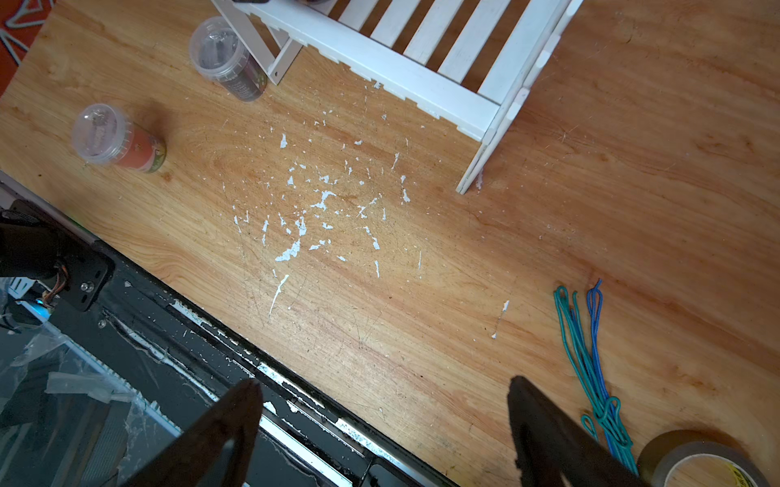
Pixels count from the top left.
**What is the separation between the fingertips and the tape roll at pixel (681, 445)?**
~34.5 cm

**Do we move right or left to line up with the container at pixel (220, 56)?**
left

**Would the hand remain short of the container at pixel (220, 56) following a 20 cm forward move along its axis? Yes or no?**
yes

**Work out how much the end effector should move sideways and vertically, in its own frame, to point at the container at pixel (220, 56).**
19.3 cm to the left / 12.3 cm up

